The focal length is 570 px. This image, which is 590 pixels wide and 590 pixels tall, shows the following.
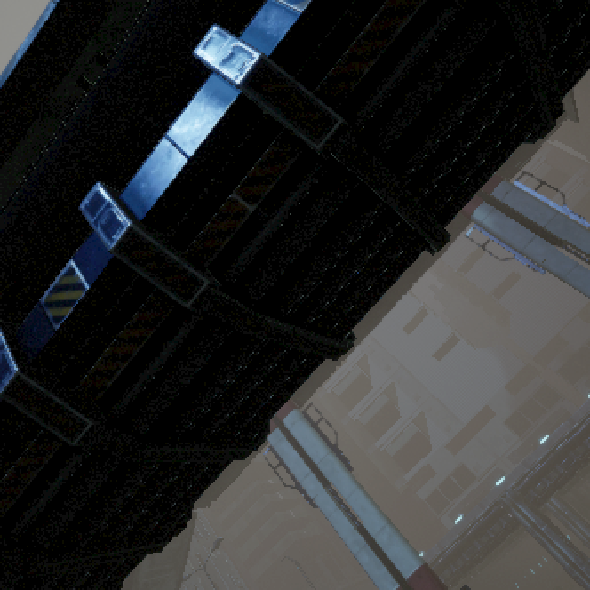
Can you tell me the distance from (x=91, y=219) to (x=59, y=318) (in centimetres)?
75

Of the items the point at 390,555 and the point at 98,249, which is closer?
the point at 98,249

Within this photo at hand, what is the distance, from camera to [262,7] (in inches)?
140

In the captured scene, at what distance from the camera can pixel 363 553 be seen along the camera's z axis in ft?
85.7

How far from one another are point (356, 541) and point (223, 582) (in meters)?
40.6

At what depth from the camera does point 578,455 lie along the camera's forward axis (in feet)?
157

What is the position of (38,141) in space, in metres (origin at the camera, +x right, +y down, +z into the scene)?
(-2.08, -1.24, 4.19)

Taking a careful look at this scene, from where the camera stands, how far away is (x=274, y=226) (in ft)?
12.7

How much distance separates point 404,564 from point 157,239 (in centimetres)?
2476

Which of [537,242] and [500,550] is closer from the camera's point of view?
[537,242]

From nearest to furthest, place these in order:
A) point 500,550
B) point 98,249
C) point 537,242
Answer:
1. point 98,249
2. point 537,242
3. point 500,550

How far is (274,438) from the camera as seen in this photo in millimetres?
28857

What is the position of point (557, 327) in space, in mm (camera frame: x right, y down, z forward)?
(34637, 3691, 87669)

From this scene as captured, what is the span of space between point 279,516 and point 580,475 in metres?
38.6

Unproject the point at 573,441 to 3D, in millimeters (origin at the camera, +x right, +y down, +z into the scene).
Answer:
(19460, 10200, 47830)

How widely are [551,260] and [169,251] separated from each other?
2401 centimetres

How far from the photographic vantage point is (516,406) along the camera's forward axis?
88153 mm

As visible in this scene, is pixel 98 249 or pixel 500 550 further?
pixel 500 550

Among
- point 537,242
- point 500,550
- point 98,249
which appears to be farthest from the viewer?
point 500,550

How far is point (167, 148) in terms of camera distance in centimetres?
368

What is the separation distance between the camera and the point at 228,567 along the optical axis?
6316 cm

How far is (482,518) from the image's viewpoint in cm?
4949

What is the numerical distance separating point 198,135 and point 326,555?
86026 mm
